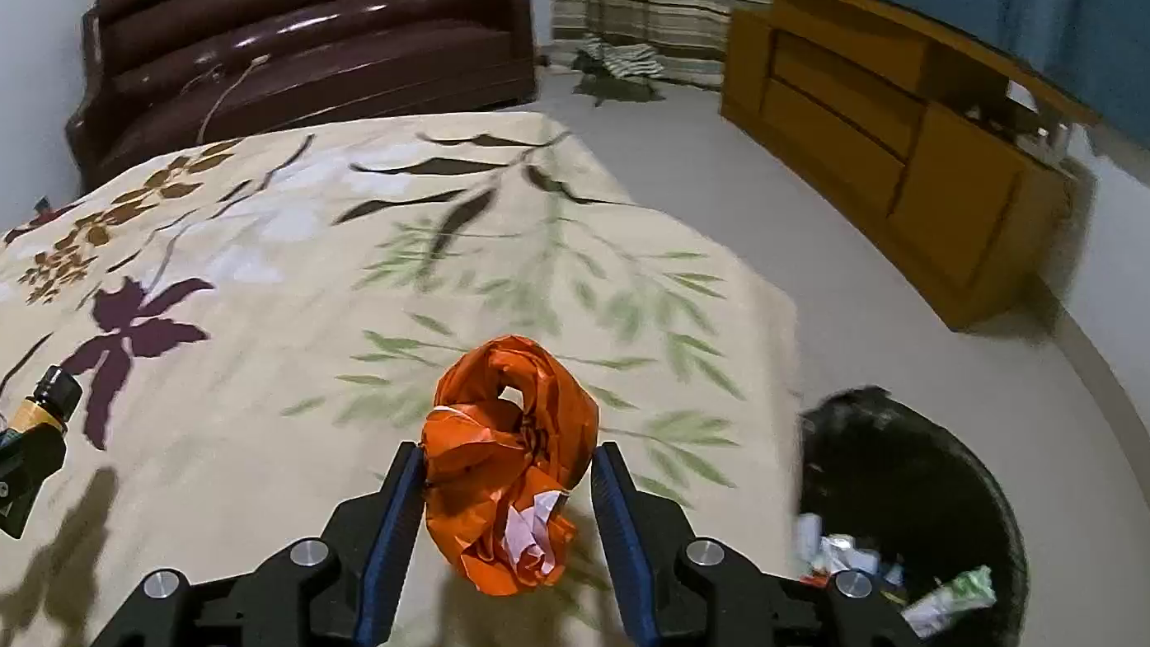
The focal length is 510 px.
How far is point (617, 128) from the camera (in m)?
1.799
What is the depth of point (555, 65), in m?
2.331
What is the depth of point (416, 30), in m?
1.871
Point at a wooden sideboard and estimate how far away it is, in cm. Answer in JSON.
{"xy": [860, 91], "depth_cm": 107.6}
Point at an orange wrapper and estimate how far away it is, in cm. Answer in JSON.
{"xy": [502, 467], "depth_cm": 10.2}
